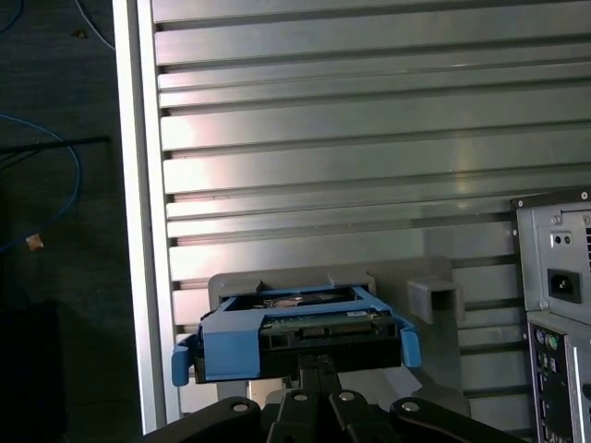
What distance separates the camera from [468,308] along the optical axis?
332 mm

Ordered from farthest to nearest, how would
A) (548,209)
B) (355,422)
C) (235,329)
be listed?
(548,209)
(235,329)
(355,422)

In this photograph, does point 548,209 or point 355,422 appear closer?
point 355,422

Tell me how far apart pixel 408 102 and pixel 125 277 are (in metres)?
1.05

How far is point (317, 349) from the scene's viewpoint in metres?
0.18

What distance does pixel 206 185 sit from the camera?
33.2cm

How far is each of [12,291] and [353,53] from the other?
128.5 cm

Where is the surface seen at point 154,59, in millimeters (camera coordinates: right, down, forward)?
(-130, -153, 334)

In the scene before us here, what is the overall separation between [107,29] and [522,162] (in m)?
1.29

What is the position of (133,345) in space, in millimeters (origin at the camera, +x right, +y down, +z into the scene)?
(-502, 372, 1123)

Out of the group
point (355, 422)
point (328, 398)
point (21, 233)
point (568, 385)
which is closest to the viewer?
point (355, 422)

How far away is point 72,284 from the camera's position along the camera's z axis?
1.13 metres

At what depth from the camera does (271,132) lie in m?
0.33

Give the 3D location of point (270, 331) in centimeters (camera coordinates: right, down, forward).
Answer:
(-1.2, 5.1, 17.7)

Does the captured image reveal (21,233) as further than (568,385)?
Yes

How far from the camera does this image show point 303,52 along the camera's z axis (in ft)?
1.09

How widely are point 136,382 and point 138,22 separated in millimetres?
1091

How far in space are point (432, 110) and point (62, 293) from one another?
1.21 meters

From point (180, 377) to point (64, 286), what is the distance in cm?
118.4

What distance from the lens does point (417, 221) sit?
0.33m

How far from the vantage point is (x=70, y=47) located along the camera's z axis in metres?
1.16

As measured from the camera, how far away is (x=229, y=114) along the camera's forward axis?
0.33 m
